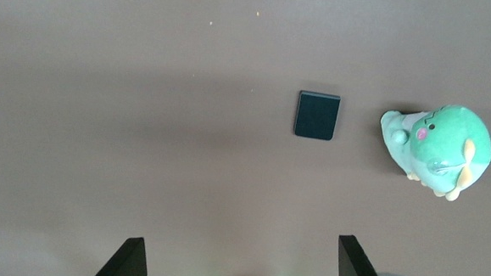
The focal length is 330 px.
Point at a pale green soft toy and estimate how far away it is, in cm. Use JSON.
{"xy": [442, 146], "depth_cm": 43.6}
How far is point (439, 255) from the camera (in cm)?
67.0
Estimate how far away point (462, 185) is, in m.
0.441
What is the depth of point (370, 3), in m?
0.551
